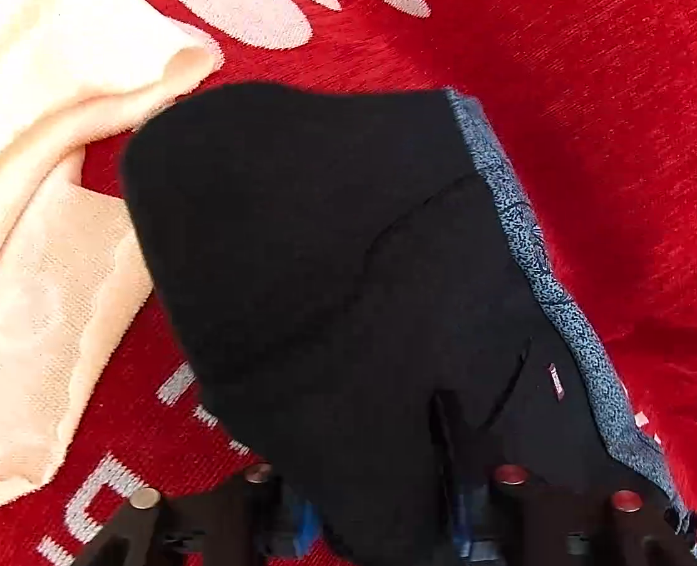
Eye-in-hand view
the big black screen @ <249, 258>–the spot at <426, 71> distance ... Big black screen not found
red cloth in frame ... Yes
